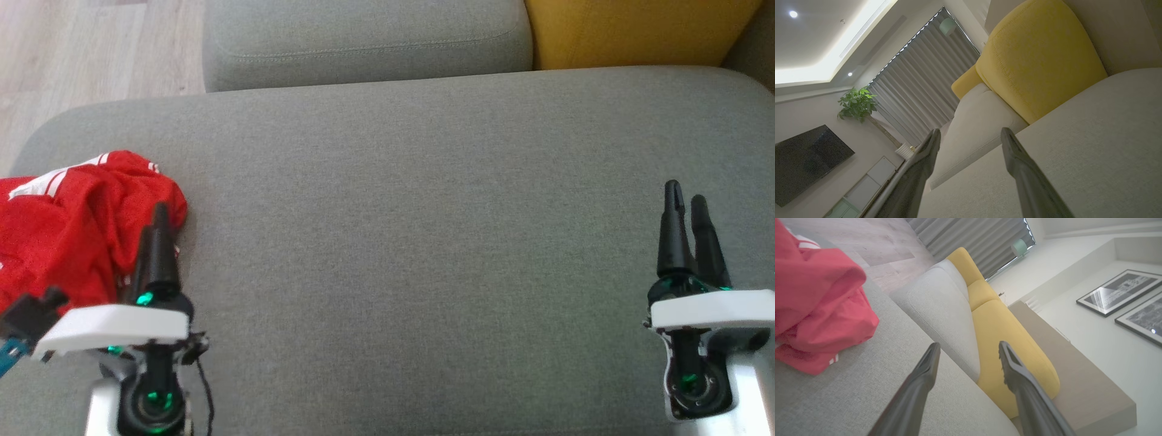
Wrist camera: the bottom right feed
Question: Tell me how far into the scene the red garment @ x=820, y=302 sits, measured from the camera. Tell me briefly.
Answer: From the viewpoint of this photo, the red garment @ x=820, y=302 is 13.1 cm away.

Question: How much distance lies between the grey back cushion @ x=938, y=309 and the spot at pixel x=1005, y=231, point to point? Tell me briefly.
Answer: From the grey back cushion @ x=938, y=309 to the spot at pixel x=1005, y=231 it is 342.9 cm.

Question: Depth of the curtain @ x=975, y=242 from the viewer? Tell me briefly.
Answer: In camera coordinates, the curtain @ x=975, y=242 has a depth of 326.3 cm.

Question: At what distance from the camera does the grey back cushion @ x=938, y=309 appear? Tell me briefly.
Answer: The grey back cushion @ x=938, y=309 appears at a camera distance of 69.1 cm.

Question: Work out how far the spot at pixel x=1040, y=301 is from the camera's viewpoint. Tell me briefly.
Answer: The camera sees the spot at pixel x=1040, y=301 at a depth of 193.6 cm.

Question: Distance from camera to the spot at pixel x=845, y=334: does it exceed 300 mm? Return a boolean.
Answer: false

